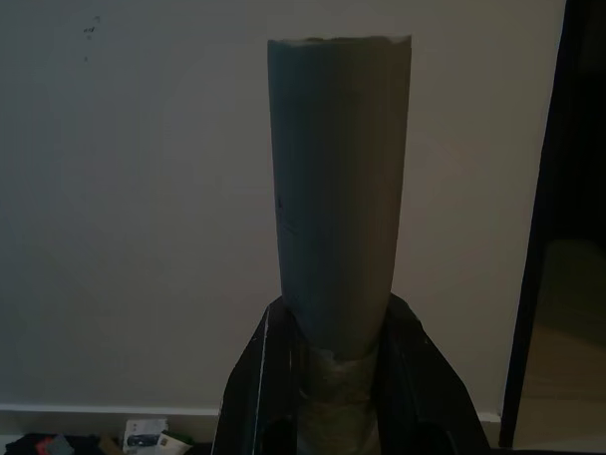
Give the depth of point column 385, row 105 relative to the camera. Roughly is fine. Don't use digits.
Six centimetres
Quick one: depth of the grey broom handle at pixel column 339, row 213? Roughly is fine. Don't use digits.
Seven centimetres
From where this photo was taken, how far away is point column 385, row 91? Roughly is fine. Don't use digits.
Six centimetres
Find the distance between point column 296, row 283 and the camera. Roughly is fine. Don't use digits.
Eight centimetres
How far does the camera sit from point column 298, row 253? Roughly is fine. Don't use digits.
Seven centimetres
